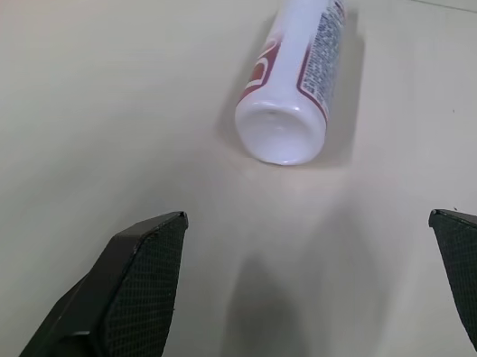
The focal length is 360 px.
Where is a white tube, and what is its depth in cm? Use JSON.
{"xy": [282, 114], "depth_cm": 14.8}
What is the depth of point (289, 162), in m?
0.169
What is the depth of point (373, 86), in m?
0.214
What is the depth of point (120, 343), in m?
0.061
